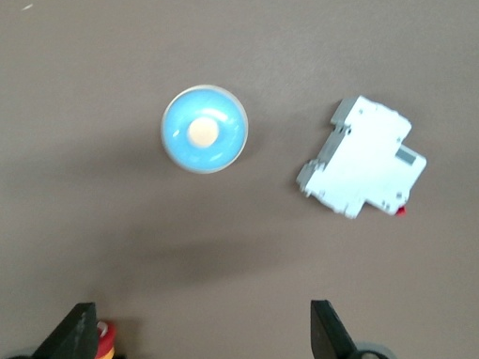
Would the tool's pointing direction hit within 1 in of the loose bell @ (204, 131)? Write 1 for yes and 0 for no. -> 0
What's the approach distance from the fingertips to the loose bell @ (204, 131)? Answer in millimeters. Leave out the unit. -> 85
